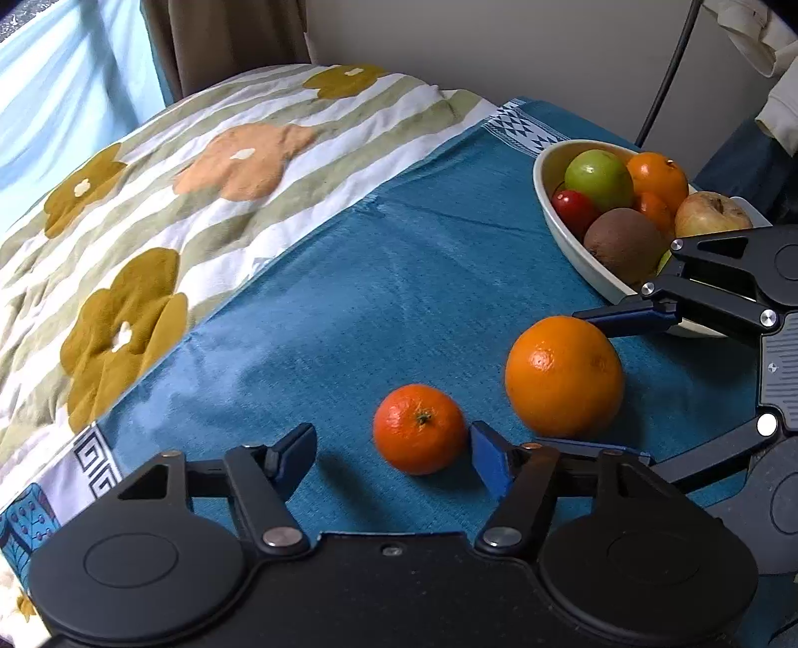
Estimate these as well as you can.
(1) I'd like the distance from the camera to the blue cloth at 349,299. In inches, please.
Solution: 8 inches.
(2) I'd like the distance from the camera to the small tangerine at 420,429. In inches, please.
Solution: 6 inches.
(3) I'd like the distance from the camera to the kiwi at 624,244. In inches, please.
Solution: 7 inches.
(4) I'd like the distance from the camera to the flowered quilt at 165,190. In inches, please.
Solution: 22 inches.
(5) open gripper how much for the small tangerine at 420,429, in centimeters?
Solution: 4 centimeters.
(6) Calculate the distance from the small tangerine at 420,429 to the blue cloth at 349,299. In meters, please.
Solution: 0.09 meters.
